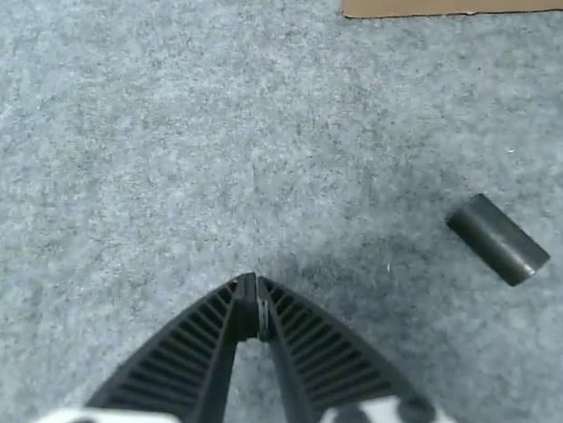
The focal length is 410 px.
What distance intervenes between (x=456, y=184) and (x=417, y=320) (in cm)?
6.3

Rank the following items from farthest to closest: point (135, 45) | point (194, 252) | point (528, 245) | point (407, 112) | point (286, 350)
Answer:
1. point (135, 45)
2. point (407, 112)
3. point (194, 252)
4. point (528, 245)
5. point (286, 350)

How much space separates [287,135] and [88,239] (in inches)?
3.94

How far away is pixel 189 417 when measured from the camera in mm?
76

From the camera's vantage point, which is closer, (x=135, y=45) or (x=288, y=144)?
(x=288, y=144)

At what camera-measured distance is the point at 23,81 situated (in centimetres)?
21.8

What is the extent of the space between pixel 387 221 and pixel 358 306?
39 mm

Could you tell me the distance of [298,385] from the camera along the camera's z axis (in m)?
0.082

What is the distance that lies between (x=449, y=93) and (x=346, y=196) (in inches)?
2.98

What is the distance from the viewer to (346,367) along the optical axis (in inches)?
3.38

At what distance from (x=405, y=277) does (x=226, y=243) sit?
7.5 centimetres

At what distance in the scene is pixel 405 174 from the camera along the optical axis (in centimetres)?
18.6

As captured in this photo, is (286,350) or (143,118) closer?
(286,350)

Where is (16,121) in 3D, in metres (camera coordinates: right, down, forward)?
(-0.132, -0.045, 0.207)

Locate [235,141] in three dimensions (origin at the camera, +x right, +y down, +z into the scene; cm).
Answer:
(-2.2, -3.3, 19.7)

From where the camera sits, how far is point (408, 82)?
206 millimetres

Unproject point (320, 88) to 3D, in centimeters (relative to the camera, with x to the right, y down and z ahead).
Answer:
(2.0, -6.1, 20.8)

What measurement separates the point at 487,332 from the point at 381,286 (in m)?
0.042

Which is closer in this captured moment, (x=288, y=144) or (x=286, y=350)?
(x=286, y=350)

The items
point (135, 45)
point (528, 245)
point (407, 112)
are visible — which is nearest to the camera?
point (528, 245)

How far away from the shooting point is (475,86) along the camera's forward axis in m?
0.204

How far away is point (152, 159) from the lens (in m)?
0.195

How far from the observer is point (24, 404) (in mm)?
155
